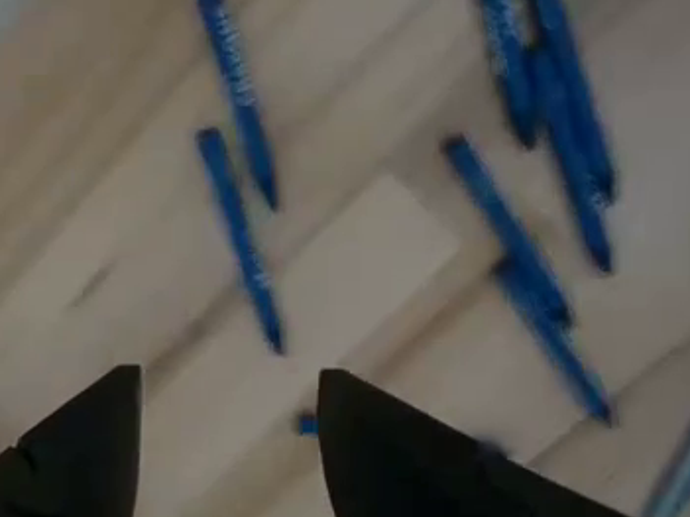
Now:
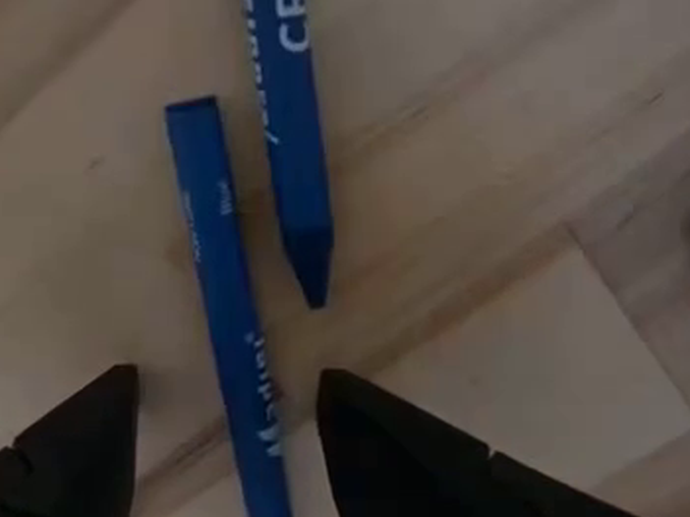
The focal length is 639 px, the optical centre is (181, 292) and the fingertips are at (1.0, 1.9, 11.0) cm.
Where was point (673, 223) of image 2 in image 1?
[429, 149]
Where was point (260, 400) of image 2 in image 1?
[252, 261]
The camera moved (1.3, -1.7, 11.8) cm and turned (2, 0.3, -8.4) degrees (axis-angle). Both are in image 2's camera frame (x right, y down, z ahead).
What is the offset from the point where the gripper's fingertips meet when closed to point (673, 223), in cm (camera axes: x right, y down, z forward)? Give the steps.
In image 1: (429, 149)
Lens distortion: small
With the camera's turn undone = (429, 149) rotated by (-2, -0.3, 8.4) degrees = (440, 210)
Disparity in x = 440 − 673 = -233 px
Pixels from centre = 440 − 181 = 259 px
Depth = (focal length × move right − pixels from centre × move ahead) / disparity = (639 × 1.3 − 259 × 11.8) / (-233) = (830.7 − 3056.2) / (-233) = -2225.5 / (-233) = 9.6 cm
Right of the camera = (x − centre x) × depth / focal length = (673 − 181) × 9.6 / 639 = 7.4 cm
Down from the camera = (y − centre y) × depth / focal length = (223 − 292) × 9.6 / 639 = -1.0 cm
From the fingertips = (right, down, depth) − fingertips = (7.4, -1.0, 9.6) − (1.0, 1.9, 11.0) = (6.4, -2.9, -1.4) cm
Is that point where the fingertips would close? no
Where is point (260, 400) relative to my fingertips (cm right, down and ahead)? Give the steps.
In image 1: (252, 261)
Lens distortion: small
With the camera's turn undone = (252, 261) rotated by (-2, -0.3, 8.4) degrees = (251, 294)
Disparity in y = 294 − 400 = -106 px
Pixels from centre = 294 − 292 = 2 px
Depth = (focal length × move down − pixels from centre × move ahead) / disparity = (639 × (-1.7) − 2 × 11.8) / (-106) = (-1086.3 − 23.6) / (-106) = -1109.9 / (-106) = 10.5 cm
Right of the camera = (x − centre x) × depth / focal length = (260 − 181) × 10.5 / 639 = 1.3 cm
Down from the camera = (y − centre y) × depth / focal length = (400 − 292) × 10.5 / 639 = 1.8 cm
From the fingertips = (right, down, depth) − fingertips = (1.3, 1.8, 10.5) − (1.0, 1.9, 11.0) = (0.3, -0.1, -0.5) cm
Is that point where the fingertips would close? yes
